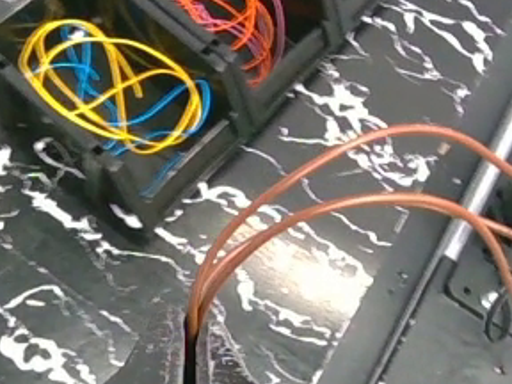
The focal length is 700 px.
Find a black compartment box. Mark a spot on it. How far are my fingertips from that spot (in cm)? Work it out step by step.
Where the fingertips would meet: pixel (196, 333), depth ≈ 14.9 cm
Black compartment box: pixel (157, 187), depth ≈ 49.1 cm
Forward = object depth − fingertip depth = 49.1 − 14.9 = 34.2 cm
Right of the fingertips ≈ -3.2 cm
Down from the fingertips ≈ -5.8 cm
Straight-line distance = √(forward² + right² + down²) = √(34.2² + (-3.2)² + (-5.8)²) = 34.8 cm
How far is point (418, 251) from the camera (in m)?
0.568
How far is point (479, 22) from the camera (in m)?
0.657
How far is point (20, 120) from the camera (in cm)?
52.6
